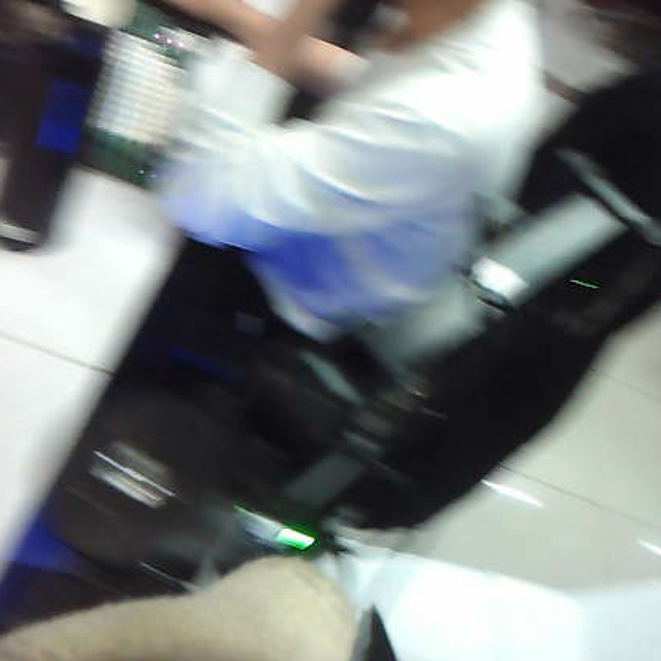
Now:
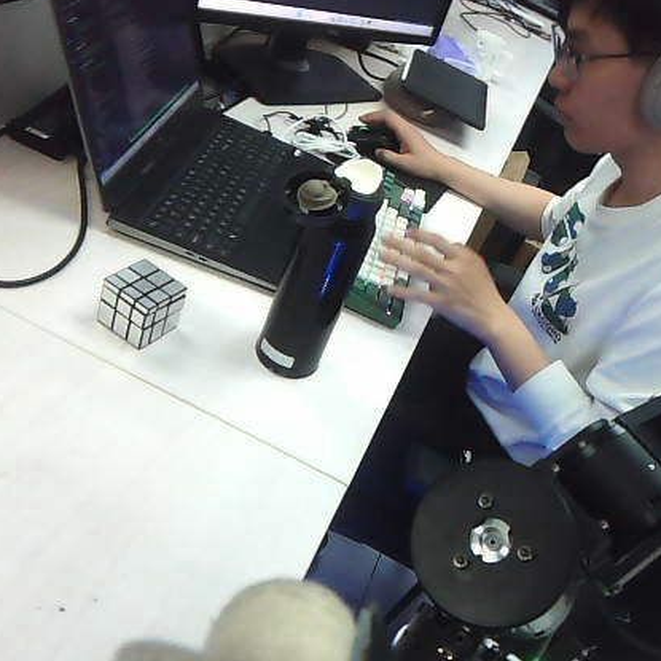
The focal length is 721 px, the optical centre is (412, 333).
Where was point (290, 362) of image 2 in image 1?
[15, 232]
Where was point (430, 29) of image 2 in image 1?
out of view
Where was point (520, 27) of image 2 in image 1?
out of view
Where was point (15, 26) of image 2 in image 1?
out of view
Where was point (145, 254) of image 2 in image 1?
out of view
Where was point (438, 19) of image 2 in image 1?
out of view
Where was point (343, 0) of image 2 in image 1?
out of view
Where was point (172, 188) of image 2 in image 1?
out of view
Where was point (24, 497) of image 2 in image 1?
out of view
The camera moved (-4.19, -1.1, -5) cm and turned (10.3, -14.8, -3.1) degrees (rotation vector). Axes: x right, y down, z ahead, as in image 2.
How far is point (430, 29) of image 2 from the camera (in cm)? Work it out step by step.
Same point in image 1: out of view, so can't triangulate
Depth ≈ 149.4 cm
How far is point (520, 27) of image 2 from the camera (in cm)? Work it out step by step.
Same point in image 1: out of view, so can't triangulate
Depth ≈ 222.7 cm
